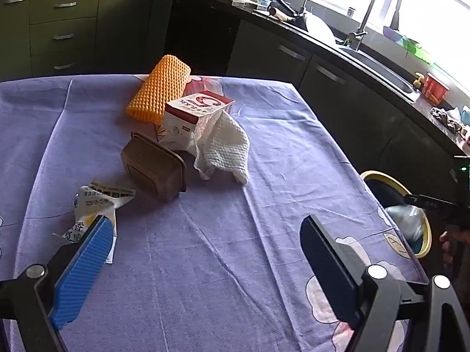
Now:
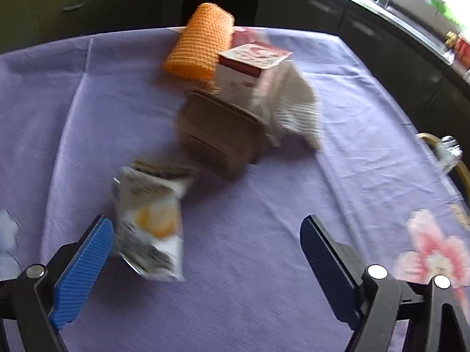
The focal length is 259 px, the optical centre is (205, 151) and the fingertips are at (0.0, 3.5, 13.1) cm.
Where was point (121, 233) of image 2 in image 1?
[74, 232]
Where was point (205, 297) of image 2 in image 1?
[132, 286]
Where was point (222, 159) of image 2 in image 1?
[153, 186]
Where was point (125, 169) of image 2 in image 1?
[84, 187]
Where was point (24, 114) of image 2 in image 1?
[12, 138]
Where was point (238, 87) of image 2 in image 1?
[179, 131]
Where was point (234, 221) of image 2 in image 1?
[162, 233]
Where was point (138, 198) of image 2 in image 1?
[89, 207]
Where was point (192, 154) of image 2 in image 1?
[135, 181]
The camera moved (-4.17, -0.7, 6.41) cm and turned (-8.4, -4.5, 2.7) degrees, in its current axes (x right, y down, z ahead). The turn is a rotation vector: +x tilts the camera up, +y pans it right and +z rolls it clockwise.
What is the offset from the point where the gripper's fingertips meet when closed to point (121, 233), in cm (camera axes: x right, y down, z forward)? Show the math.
In image 1: (74, 232)
Lens distortion: too large to triangulate
Depth by eye ≈ 14.3 cm
Right of the camera ≈ -5.0 cm
Down from the camera ≈ 4.9 cm
Offset = (right, down, depth) − fingertips = (-5.0, 4.9, 14.3) − (0.0, 3.5, 13.1) = (-5.0, 1.4, 1.2) cm
Between the fingers? maybe
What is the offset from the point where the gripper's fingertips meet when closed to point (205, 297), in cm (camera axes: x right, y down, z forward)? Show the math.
In image 1: (132, 286)
Lens distortion: too large to triangulate
Depth by eye ≈ 14.9 cm
Right of the camera ≈ 0.0 cm
Down from the camera ≈ 9.5 cm
Offset = (right, down, depth) − fingertips = (0.0, 9.5, 14.9) − (0.0, 3.5, 13.1) = (0.0, 6.0, 1.8) cm
Between the fingers? no
